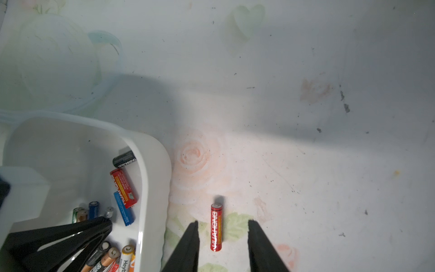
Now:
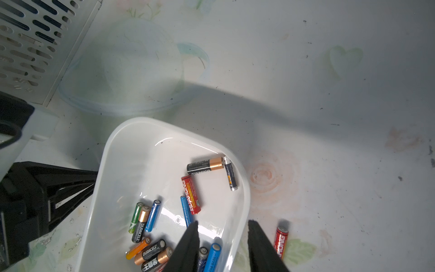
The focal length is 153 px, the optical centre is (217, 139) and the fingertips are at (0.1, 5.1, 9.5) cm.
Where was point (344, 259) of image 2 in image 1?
[281, 223]
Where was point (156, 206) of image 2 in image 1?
[93, 208]
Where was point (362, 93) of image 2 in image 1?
[270, 50]
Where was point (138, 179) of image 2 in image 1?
[71, 183]
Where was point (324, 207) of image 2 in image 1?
[254, 175]
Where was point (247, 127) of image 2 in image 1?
[168, 107]
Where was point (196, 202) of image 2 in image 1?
[129, 195]
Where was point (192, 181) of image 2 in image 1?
[122, 174]
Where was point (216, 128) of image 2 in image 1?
[139, 114]
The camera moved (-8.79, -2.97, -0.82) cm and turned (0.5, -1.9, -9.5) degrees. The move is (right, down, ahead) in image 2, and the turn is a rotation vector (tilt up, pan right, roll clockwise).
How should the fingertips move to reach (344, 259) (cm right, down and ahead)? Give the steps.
Match in image 1: (281, 223)
Lens distortion: small
With the camera's turn undone = (281, 223) rotated by (-0.5, 1.9, 9.5) degrees = (272, 236)
Shift in x = 272 − 344 = -72 px
Pixels from centre = 272 − 217 = 55 px
Depth = (focal length × move right − pixels from centre × move ahead) ÷ shift = (153 × (-8.79) − 55 × (-0.82)) ÷ (-72) = (-1344.87 − (-45.1)) ÷ (-72) = -1299.77 ÷ (-72) = 18.1 cm
Right of the camera ≈ 15.1 cm
Down from the camera ≈ 13.3 cm
Offset = (right, down, depth) − fingertips = (15.1, 13.3, 18.1) − (0.1, 5.1, 9.5) = (15.0, 8.2, 8.6) cm
Between the fingers? no
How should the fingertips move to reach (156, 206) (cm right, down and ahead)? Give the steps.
Match in image 1: (93, 208)
Lens distortion: small
With the camera's turn undone = (93, 208) rotated by (-0.5, 1.9, 9.5) degrees = (91, 187)
Shift in x = 91 − 156 = -65 px
Pixels from centre = 91 − 217 = -126 px
Depth = (focal length × move right − pixels from centre × move ahead) ÷ shift = (153 × (-8.79) − (-126) × (-0.82)) ÷ (-65) = (-1344.87 − 103.32) ÷ (-65) = -1448.19 ÷ (-65) = 22.3 cm
Right of the camera ≈ -8.9 cm
Down from the camera ≈ 9.1 cm
Offset = (right, down, depth) − fingertips = (-8.9, 9.1, 22.3) − (0.1, 5.1, 9.5) = (-9.0, 4.0, 12.8) cm
Between the fingers? no
